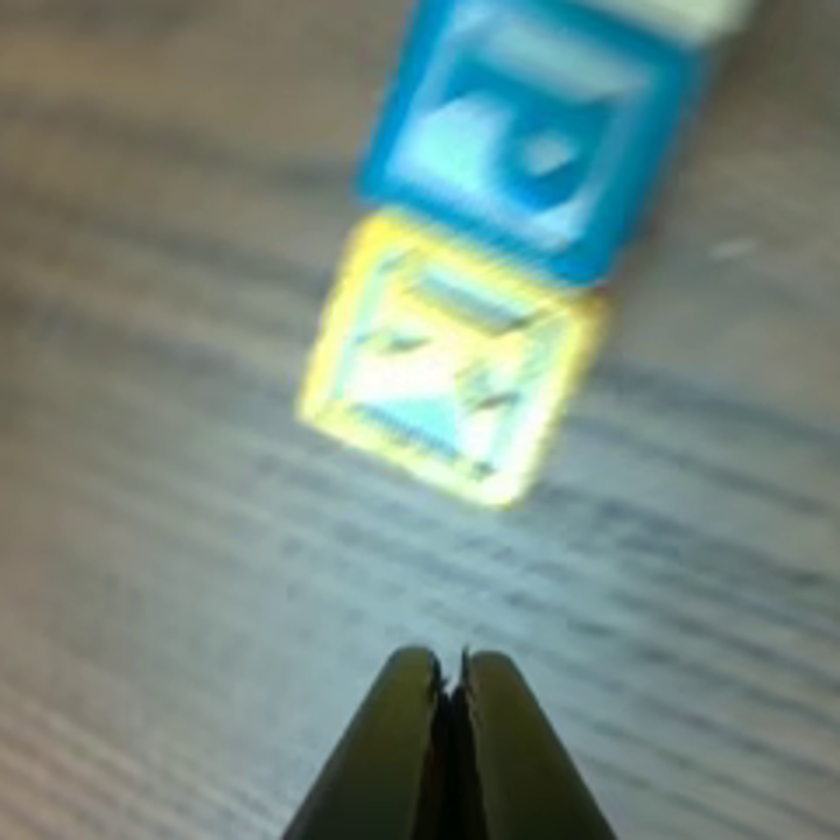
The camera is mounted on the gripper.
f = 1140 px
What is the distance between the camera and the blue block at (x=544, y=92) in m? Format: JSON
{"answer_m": 0.122}
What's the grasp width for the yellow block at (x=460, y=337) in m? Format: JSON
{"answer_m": 0.031}
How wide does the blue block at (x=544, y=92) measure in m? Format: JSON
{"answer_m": 0.030}
